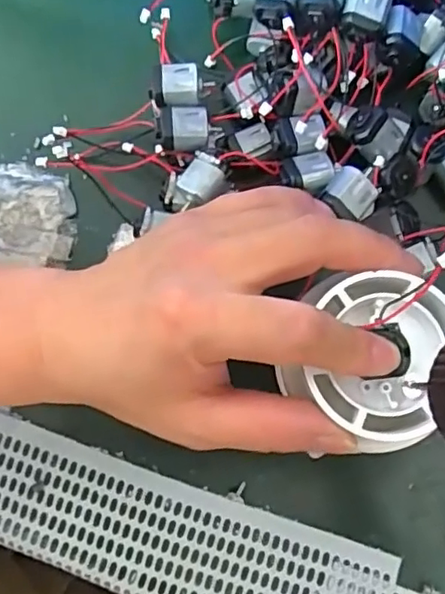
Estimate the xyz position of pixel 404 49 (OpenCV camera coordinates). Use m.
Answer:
(0.080, -0.110, 0.256)

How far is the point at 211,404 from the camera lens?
0.661 ft

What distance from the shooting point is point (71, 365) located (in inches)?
8.33

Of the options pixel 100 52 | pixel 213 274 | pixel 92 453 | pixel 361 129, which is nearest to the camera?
pixel 213 274

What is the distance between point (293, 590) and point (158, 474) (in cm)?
7.6

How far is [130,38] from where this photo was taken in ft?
1.065

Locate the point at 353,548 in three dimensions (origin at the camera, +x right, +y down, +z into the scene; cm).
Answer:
(5.7, 10.8, 26.4)

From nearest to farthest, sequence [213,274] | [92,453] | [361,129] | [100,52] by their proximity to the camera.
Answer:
[213,274]
[361,129]
[92,453]
[100,52]

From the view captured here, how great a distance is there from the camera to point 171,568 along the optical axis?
267 millimetres

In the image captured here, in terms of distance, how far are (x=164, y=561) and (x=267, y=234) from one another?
0.157 m

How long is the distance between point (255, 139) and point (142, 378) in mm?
134

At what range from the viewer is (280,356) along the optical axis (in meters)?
0.181

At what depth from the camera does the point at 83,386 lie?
213 mm

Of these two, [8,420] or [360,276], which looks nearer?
[360,276]

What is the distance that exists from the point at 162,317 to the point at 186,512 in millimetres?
122

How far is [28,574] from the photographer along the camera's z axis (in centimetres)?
30.8

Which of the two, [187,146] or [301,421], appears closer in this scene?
[301,421]

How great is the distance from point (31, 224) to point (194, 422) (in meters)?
0.141

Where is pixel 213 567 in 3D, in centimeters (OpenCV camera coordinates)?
(-0.4, 11.5, 26.6)

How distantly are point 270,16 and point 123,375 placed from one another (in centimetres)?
16.9

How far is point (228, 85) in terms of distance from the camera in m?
0.278

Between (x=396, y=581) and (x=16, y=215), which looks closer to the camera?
(x=396, y=581)

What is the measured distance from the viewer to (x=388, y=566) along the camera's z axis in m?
0.261
